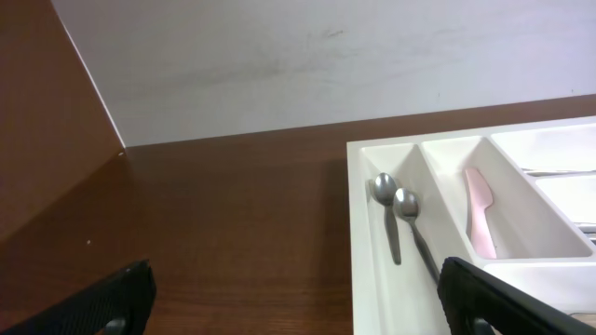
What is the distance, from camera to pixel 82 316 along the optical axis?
0.213 ft

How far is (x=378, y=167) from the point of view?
0.413 metres

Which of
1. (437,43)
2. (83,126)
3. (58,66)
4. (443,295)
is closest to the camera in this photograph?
(443,295)

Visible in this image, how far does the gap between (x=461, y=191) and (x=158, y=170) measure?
1.687ft

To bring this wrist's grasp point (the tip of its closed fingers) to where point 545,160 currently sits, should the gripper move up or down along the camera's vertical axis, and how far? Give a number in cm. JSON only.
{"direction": "up", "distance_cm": 4.4}

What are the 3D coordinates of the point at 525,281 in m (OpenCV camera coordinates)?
(0.167, 0.083, 0.220)

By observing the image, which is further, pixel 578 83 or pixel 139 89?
pixel 139 89

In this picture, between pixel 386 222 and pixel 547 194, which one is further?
pixel 386 222

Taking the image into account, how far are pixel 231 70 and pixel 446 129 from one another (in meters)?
0.413

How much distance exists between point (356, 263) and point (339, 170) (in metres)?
0.229

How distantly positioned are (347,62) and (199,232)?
1.285 ft

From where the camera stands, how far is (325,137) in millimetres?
571

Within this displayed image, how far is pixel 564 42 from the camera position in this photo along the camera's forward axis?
0.495 m

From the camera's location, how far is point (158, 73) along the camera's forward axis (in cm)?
62.3

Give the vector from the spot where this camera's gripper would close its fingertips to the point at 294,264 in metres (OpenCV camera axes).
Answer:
(-0.004, 0.068, 0.223)

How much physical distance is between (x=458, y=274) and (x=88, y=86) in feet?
2.587

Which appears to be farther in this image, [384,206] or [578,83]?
[578,83]

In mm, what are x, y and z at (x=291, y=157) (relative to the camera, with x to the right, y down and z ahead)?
(-14, -18, 525)

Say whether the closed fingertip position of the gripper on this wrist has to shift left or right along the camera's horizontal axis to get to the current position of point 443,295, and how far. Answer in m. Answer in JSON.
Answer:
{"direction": "right", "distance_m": 0.046}

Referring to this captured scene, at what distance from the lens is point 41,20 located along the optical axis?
0.565 m

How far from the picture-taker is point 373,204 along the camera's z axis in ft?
1.245

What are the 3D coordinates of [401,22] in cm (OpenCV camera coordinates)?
(17.5, -24.8, 51.3)

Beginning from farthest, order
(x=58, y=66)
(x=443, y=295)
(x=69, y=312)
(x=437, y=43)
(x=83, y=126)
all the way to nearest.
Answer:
(x=83, y=126) > (x=58, y=66) > (x=437, y=43) > (x=443, y=295) > (x=69, y=312)

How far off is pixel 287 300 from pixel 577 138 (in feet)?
1.281

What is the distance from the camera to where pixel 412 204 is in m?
0.349

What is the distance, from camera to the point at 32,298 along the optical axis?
1.134 feet

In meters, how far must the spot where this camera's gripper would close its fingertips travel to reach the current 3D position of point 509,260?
0.203
